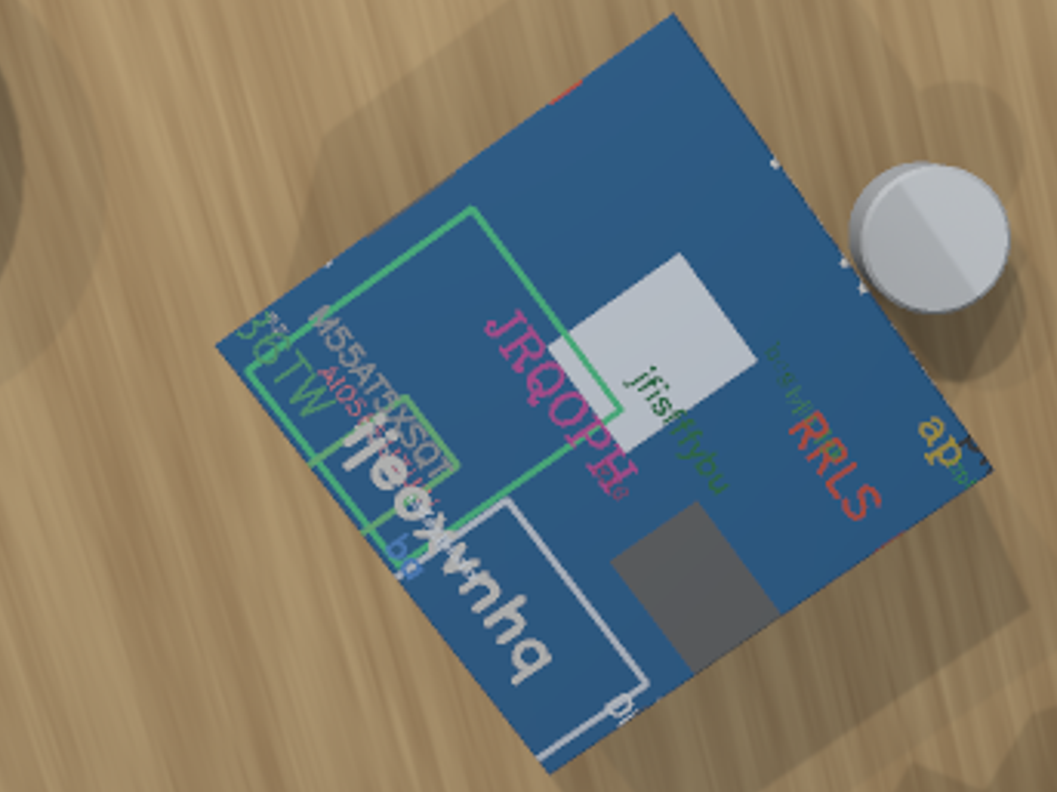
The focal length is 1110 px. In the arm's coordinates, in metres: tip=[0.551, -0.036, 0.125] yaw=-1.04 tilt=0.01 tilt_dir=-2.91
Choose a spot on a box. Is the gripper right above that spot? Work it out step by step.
Box: at (608, 399)
Where the gripper would land: (603, 334)
Gap right in the picture ≈ 0.002 m
Gap up in the picture ≈ -0.015 m
Picture right, in the arm's axes = (cos(yaw), sin(yaw)) = (cos(-1.04), sin(-1.04)) = (0.506, -0.862)
Picture up, in the arm's axes = (-sin(yaw), cos(yaw)) = (0.862, 0.506)
Move = gap right × picture right + gap up × picture up = 0.002 × (0.506, -0.862) + (-0.015) × (0.862, 0.506) = (-0.012, -0.009) m
Goal = tip + move = (0.551, -0.036) + (-0.012, -0.009) = (0.539, -0.045) m
Length of the move = √((-0.012)² + (-0.009)²) = 0.015 m
Lined up (within 0.02 m)? 0.015 < 0.02, so yes
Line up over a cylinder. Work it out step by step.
Cylinder: at (929, 238)
Where the gripper would land: (603, 334)
Gap right in the picture ≈ 0.083 m
Gap up in the picture ≈ 0.021 m
Picture right, in the arm's axes = (cos(yaw), sin(yaw)) = (cos(-1.04), sin(-1.04)) = (0.506, -0.862)
Picture up, in the arm's axes = (-sin(yaw), cos(yaw)) = (0.862, 0.506)
Move = gap right × picture right + gap up × picture up = 0.083 × (0.506, -0.862) + 0.021 × (0.862, 0.506) = (0.060, -0.061) m
Goal = tip + move = (0.551, -0.036) + (0.060, -0.061) = (0.611, -0.097) m
Length of the move = √(0.060² + (-0.061)²) = 0.086 m
Lined up before the move (within 0.02 m)? 0.086 ≥ 0.02, so no
